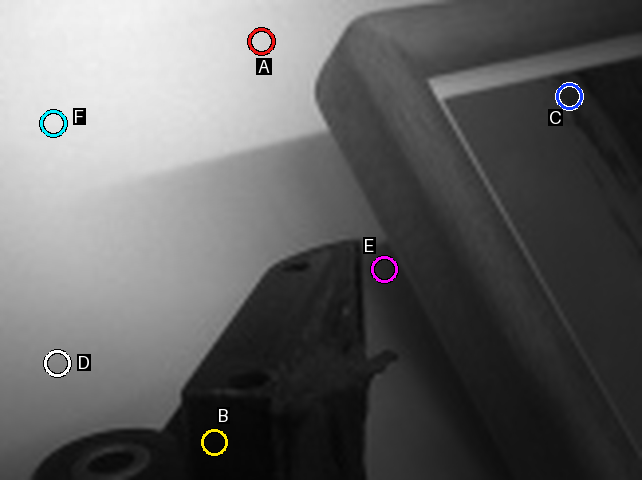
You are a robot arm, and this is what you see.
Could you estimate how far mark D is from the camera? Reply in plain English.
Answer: Looking through the camera, mark D is about 17.5 cm away.
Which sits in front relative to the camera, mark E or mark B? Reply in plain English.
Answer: Comparing mark E and mark B, the smaller distance from the camera belongs to mark B.
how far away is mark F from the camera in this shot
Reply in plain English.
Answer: The depth of mark F is 21.4 cm.
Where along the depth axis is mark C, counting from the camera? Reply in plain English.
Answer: The depth at mark C is 18.1 cm.
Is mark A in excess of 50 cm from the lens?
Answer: No
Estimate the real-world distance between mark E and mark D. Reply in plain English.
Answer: The distance from mark E to mark D is 7.4 cm.
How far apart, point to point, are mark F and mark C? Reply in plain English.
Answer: The vector from mark F to mark C has a length of 11.9 cm.
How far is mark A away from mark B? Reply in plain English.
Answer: The direct distance between mark A and mark B works out to 19.0 cm.
